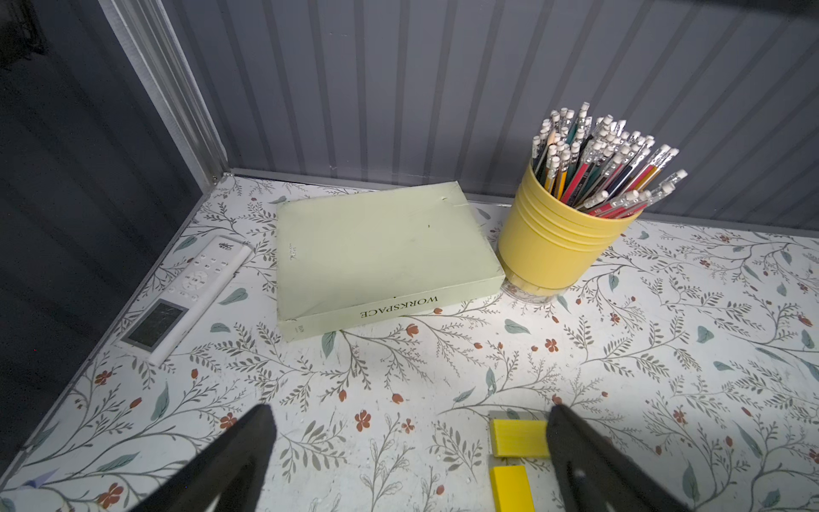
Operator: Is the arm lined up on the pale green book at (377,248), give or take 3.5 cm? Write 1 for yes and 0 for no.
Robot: 0
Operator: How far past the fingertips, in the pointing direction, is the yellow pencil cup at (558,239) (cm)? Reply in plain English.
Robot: The approach depth from the fingertips to the yellow pencil cup at (558,239) is about 20.4 cm.
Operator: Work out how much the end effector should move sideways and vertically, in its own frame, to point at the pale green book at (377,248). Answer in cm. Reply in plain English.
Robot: Aligning the claw with the pale green book at (377,248) in the tool frame takes 4.0 cm to the left and 7.1 cm down.
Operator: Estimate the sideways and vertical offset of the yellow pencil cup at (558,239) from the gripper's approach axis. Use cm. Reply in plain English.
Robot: The alignment correction needed for the yellow pencil cup at (558,239) in gripper coordinates is 15.2 cm to the right and 3.0 cm down.
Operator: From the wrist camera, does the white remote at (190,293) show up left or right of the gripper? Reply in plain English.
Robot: For alignment with the white remote at (190,293), the direction of travel is left.
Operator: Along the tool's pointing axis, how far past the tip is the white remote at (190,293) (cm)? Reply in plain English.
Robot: In the gripper's forward direction, the gap from the tips to the white remote at (190,293) measures 21.6 cm.
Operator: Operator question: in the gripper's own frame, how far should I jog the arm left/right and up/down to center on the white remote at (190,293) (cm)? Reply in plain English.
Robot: To center the white remote at (190,293) on the tool axis, the gripper moves 25.4 cm to the left and 10.0 cm down.
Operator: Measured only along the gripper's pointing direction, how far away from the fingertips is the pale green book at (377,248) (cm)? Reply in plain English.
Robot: The pale green book at (377,248) lies ahead of the gripper tips, along the gripper axis, by 26.9 cm.
